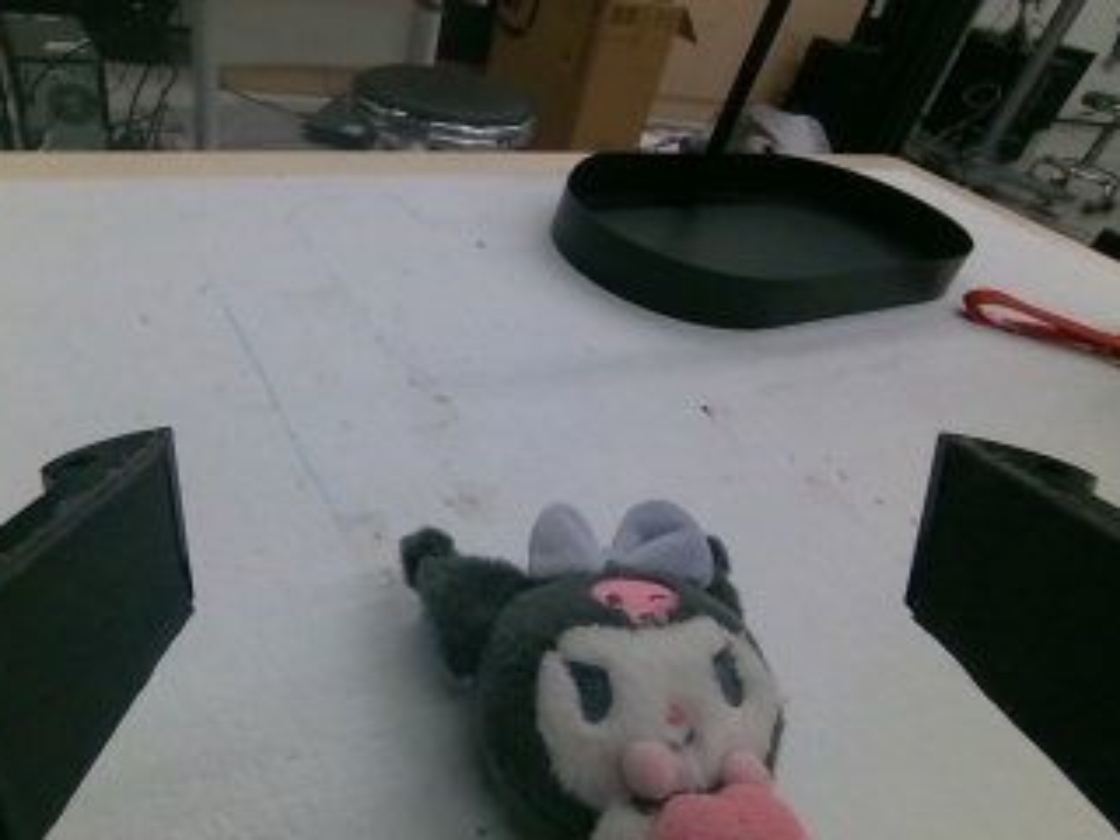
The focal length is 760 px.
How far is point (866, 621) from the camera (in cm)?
24.4
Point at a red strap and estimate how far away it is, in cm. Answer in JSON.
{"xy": [995, 306], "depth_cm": 46.5}
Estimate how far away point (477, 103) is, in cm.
124.5
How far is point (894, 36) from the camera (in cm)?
214.8
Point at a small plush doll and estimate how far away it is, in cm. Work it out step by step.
Pixel: (600, 642)
Edges: (476, 709), (762, 656)
Span in the image = sqrt((762 - 476)**2 + (709 - 656)**2) = 291 px
Actual span ~ 6.2 cm
Depth = focal length * actual span / span in the image = 760 * 6.2 / 291 = 16.2 cm
